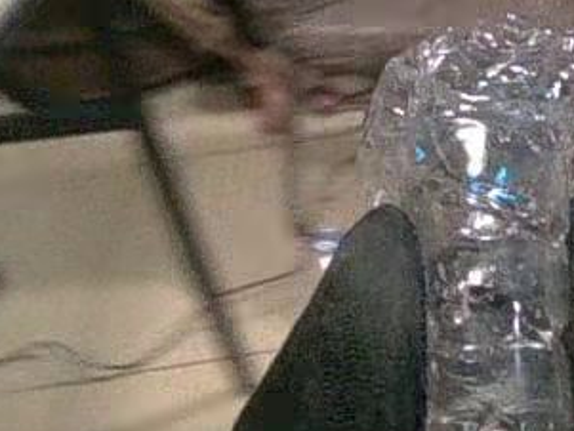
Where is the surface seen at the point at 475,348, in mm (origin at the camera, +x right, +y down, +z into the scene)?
(22, 15, 89)

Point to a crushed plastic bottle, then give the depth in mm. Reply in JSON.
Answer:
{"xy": [504, 220], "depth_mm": 93}

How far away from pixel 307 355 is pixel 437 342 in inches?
0.97

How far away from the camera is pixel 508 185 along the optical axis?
0.313ft

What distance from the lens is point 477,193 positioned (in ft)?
0.314

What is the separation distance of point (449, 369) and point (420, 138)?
3.1cm

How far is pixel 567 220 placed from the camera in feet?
0.301

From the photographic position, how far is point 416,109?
0.351 ft

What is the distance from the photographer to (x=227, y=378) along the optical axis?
1.125 metres

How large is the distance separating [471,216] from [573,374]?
23mm

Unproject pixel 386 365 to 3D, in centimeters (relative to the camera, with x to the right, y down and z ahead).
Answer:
(0.9, 1.3, 6.9)

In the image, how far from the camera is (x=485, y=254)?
0.304 feet

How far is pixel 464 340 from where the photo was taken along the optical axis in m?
0.090

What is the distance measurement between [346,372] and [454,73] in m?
0.057

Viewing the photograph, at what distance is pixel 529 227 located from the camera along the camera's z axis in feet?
0.303
